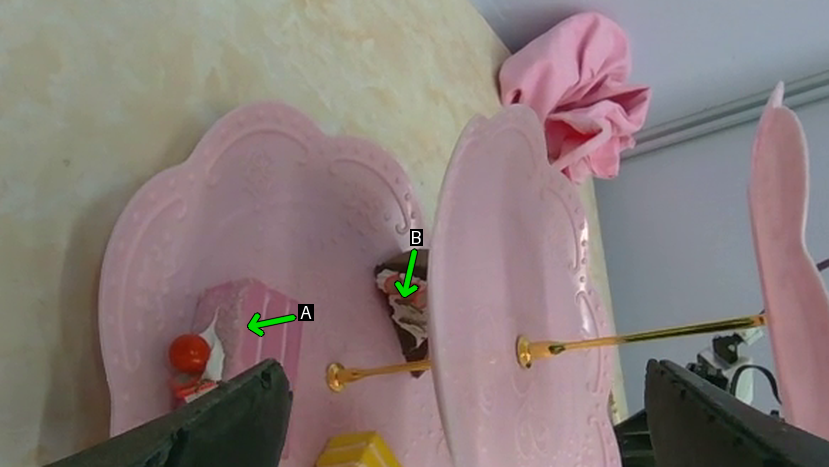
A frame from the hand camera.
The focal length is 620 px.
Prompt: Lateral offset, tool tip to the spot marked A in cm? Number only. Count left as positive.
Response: 8.0

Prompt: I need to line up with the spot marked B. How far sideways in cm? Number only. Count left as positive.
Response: 3.4

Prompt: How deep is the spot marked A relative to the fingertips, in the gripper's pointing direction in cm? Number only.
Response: 5.7

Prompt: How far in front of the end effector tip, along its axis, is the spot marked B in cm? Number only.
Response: 14.0

